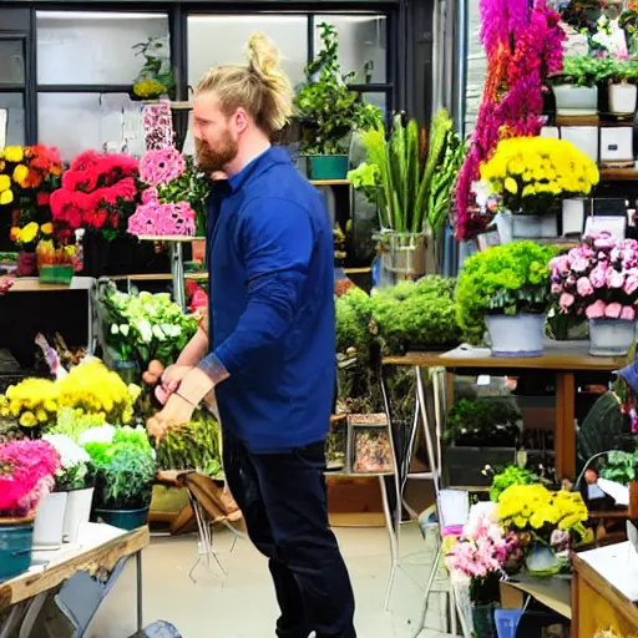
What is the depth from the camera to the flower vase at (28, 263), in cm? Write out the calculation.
Edges: (26, 250), (26, 276)
Real size across the view ≈ 12.7 cm
Apparent size = 276 - 250 = 26 px
Focal length ≈ 1510 px
Depth = focal length * real size / apparent size = 1510 * 12.7 / 26 = 737.6 cm
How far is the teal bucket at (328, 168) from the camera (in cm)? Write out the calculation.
Edges: (309, 167), (348, 166)
Real size across the view ≈ 23.2 cm
Apparent size = sqrt((348 - 309)^2 + (167 - 166)^2) = 39 px
Depth = focal length * real size / apparent size = 1510 * 23.2 / 39 = 898.3 cm
